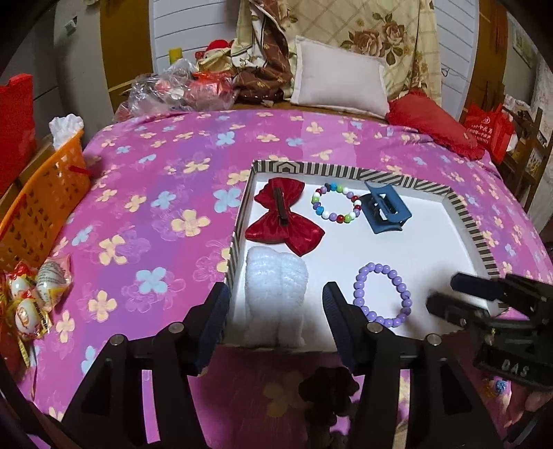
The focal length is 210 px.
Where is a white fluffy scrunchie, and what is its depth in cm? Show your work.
Position in the image: (275, 276)
Edge pixels: (245, 295), (304, 298)
Size in the image = √((304 - 245)² + (298 - 295)²) = 59 px
Physical size ≈ 4.2 cm
Depth = focal length × physical size / size in the image = 210 × 4.2 / 59 = 14.9 cm
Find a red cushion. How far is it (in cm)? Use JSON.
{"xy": [415, 111], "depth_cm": 56.7}
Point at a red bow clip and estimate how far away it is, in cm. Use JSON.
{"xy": [279, 225], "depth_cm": 22.1}
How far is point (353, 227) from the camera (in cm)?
24.2
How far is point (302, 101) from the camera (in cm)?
66.6
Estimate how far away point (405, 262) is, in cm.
21.2
